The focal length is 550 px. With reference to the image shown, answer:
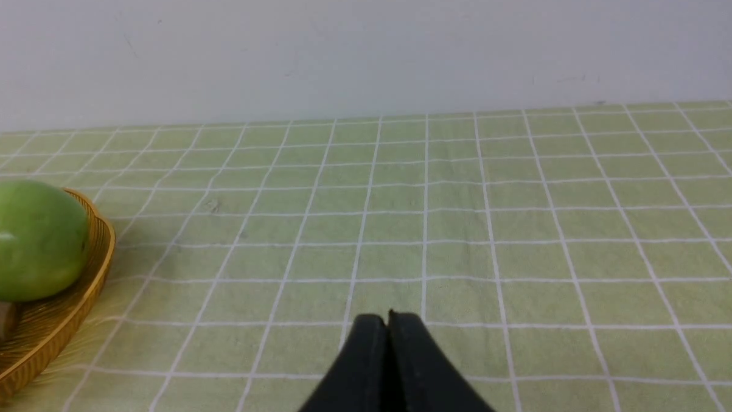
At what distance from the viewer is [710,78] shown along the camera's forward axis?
548mm

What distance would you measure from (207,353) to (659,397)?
25.1 cm

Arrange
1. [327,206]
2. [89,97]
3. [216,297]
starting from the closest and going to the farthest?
[216,297] → [327,206] → [89,97]

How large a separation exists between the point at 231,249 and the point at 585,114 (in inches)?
14.70

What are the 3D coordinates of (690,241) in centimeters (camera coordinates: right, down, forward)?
(22.6, 2.5, 38.5)

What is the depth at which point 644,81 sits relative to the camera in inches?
21.84

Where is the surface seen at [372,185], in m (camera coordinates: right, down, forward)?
(0.006, -0.018, 0.478)

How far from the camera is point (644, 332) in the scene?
1.051 ft

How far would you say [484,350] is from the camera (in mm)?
317

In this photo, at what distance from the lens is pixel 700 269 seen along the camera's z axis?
36.1cm

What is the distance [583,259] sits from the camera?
0.38 metres

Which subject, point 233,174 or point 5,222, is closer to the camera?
point 5,222

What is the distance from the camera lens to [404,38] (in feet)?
1.78

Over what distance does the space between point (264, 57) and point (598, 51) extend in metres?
0.33

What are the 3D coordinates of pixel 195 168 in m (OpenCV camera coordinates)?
(-0.162, -0.035, 0.525)

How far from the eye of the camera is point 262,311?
35.7cm

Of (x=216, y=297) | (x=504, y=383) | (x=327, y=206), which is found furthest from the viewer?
(x=327, y=206)

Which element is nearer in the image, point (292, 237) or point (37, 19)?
point (292, 237)

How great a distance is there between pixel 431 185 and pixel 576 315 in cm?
17.5

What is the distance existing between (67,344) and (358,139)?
1.027 feet

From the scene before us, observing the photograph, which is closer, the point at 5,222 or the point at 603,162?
the point at 5,222

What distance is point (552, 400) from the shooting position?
28.7 cm
